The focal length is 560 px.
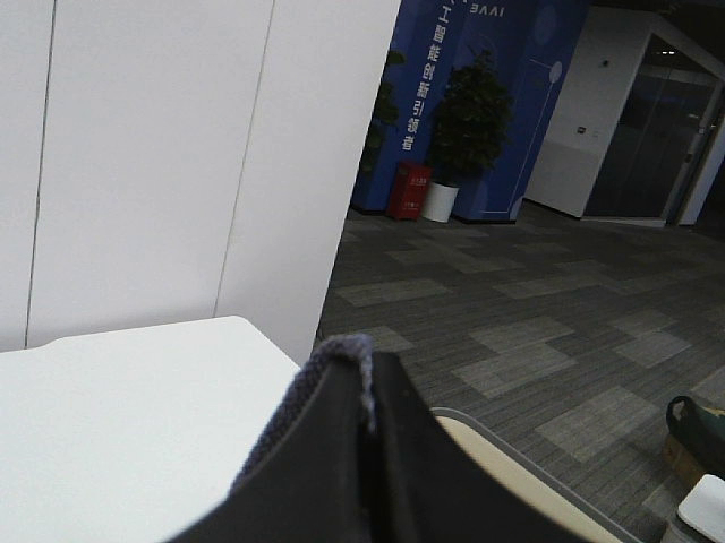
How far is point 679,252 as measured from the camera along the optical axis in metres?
7.041

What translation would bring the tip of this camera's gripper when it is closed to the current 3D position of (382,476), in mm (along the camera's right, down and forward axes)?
(3, 3, -36)

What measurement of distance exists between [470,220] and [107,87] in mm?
5455

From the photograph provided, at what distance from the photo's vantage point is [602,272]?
547.2 cm

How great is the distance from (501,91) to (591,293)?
2.213 meters

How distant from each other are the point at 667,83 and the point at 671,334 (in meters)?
4.453

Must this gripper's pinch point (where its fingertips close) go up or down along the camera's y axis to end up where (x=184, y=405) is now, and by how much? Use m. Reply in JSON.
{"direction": "down", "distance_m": 0.247}

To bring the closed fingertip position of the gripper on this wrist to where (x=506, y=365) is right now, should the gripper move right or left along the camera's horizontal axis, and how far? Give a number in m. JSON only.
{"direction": "right", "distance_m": 0.811}

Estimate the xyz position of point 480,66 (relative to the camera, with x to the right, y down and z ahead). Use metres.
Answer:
(1.235, -1.846, 5.745)

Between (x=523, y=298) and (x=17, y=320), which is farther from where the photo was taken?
(x=523, y=298)

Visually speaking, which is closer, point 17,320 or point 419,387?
point 17,320

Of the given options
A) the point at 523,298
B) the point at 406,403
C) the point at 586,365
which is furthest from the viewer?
the point at 523,298

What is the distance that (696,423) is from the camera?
2.364m

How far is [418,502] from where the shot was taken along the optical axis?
0.067 m

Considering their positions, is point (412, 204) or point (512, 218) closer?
point (412, 204)

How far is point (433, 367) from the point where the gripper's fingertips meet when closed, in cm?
286.4

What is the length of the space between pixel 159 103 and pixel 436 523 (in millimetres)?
1162

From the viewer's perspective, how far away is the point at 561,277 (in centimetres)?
497.6

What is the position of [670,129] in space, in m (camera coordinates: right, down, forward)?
(4.224, -1.596, 7.694)

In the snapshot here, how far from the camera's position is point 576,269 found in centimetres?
530.6

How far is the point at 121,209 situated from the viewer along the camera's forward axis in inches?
44.06

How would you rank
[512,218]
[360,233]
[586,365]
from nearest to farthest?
[586,365] < [360,233] < [512,218]

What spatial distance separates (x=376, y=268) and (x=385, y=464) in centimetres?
407.4

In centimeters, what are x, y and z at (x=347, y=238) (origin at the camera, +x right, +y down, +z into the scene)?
(-10.9, -7.0, 470.8)

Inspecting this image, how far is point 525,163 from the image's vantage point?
21.424 ft

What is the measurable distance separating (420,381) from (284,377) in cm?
167.4

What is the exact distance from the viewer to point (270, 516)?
6.4 centimetres
